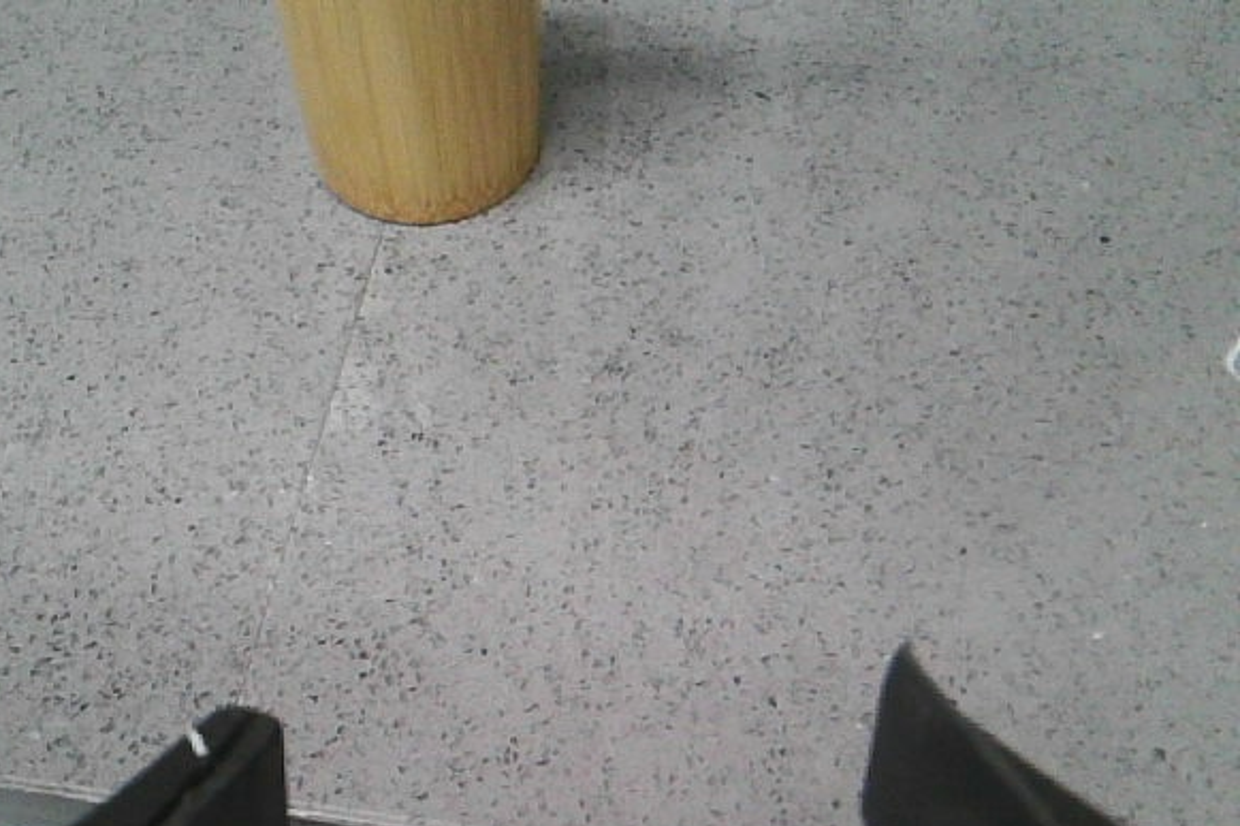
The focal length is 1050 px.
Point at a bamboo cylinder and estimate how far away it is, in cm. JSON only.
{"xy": [417, 90], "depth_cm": 31.0}
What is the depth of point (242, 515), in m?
0.30
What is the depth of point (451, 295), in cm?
34.1
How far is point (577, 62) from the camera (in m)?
0.40
